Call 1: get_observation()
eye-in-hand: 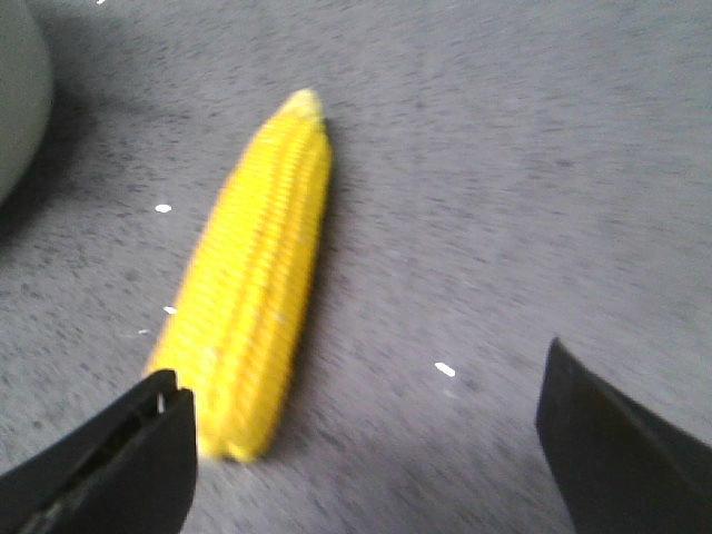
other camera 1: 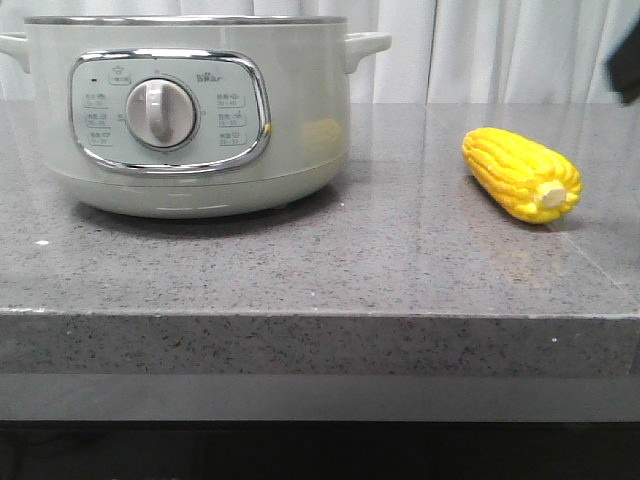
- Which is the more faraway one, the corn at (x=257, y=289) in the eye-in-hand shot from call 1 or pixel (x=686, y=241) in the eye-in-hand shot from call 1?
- Pixel (x=686, y=241) in the eye-in-hand shot from call 1
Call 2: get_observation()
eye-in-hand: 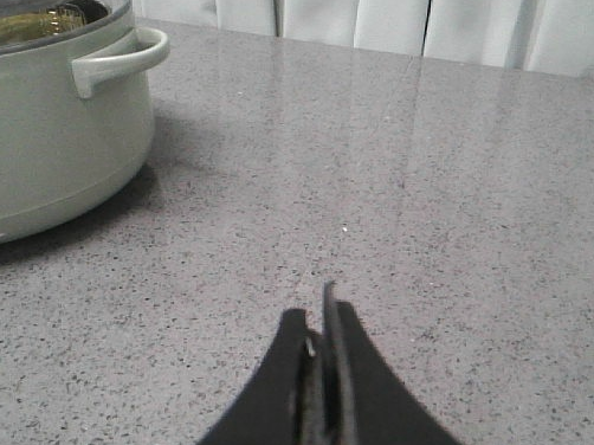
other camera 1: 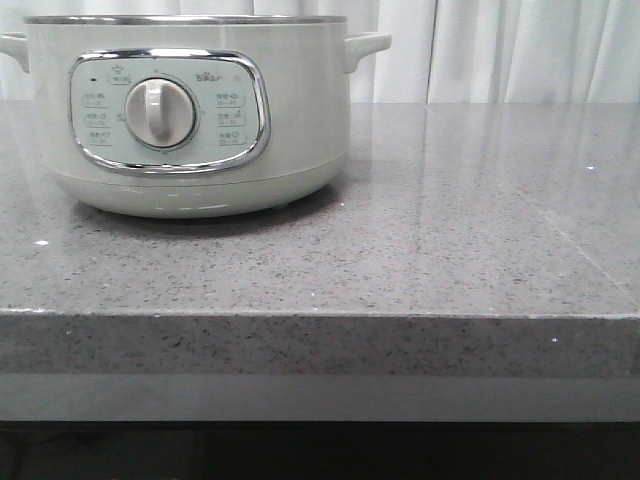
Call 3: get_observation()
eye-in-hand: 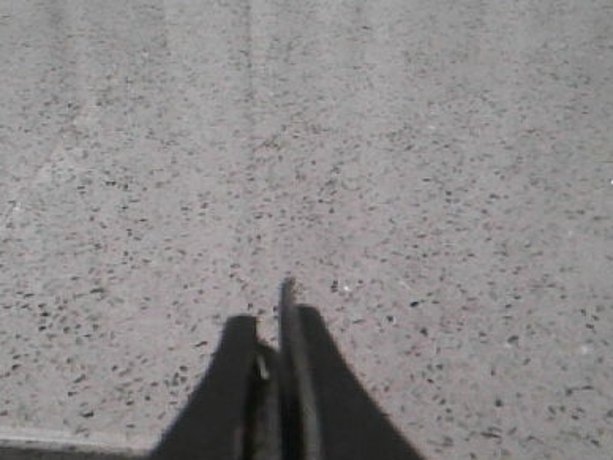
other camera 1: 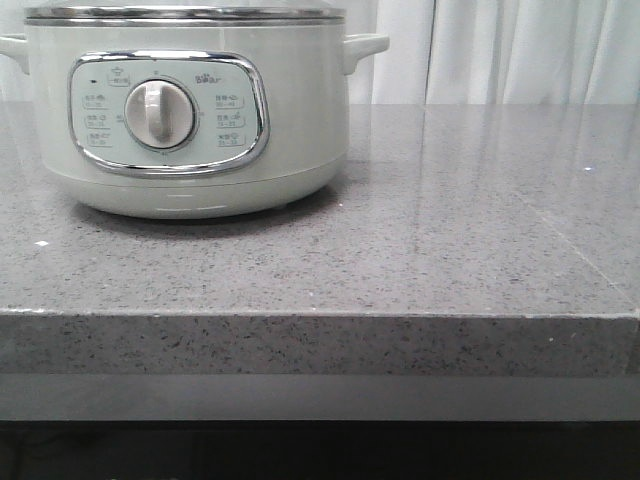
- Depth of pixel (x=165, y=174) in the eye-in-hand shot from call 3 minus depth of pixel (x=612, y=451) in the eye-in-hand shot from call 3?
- Around 9 cm
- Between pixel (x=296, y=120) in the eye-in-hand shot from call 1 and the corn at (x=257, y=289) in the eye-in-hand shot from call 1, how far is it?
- Around 10 cm
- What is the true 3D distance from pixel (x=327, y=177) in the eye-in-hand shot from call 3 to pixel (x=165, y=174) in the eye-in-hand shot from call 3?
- Around 6 cm
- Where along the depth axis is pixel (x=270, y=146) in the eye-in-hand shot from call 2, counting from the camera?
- Around 53 cm
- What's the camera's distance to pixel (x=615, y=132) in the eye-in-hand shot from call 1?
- Around 31 cm
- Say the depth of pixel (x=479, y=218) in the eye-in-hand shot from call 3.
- Around 27 cm
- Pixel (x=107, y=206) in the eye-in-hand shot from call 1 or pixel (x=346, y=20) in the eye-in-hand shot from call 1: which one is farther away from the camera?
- Pixel (x=346, y=20) in the eye-in-hand shot from call 1
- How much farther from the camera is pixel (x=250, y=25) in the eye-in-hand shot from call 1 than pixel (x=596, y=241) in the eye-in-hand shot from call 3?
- 11 cm
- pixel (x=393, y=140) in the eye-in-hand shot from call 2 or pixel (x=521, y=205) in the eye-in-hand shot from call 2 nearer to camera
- Pixel (x=521, y=205) in the eye-in-hand shot from call 2
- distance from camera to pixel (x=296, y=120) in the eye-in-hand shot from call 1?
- Around 27 cm
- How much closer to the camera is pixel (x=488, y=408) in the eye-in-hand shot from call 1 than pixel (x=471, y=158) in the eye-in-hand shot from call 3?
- 7 cm
